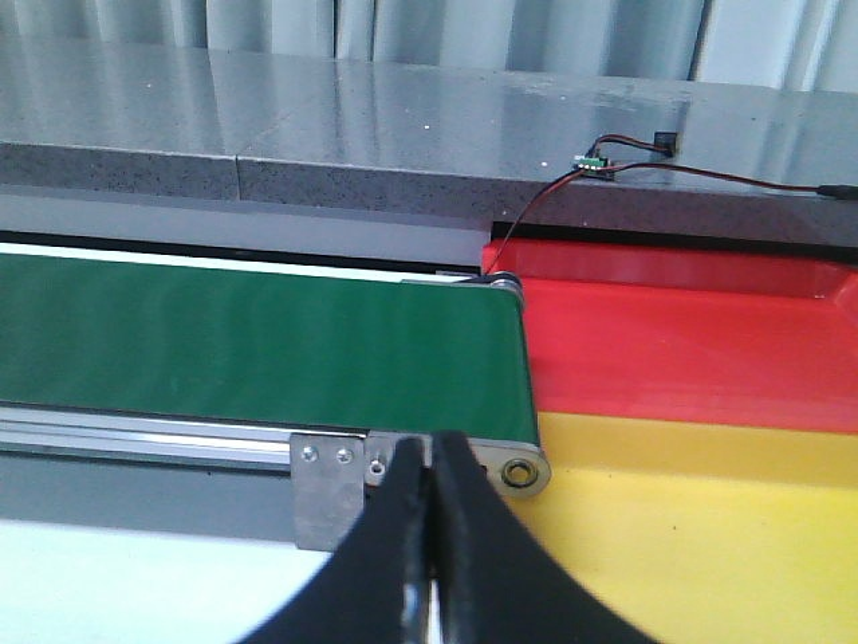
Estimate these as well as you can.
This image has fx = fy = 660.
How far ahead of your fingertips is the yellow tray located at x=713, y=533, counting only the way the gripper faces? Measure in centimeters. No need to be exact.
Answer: 18 centimeters
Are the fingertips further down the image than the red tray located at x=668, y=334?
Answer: yes
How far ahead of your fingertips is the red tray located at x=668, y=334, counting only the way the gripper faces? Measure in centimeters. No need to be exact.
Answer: 38 centimeters
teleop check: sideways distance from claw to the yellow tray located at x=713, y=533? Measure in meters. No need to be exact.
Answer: 0.14 meters to the right
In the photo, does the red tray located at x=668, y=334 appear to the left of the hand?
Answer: no
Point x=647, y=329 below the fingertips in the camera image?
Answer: no
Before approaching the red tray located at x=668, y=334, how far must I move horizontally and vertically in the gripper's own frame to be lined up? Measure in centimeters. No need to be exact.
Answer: 18 centimeters to the right; 13 centimeters down
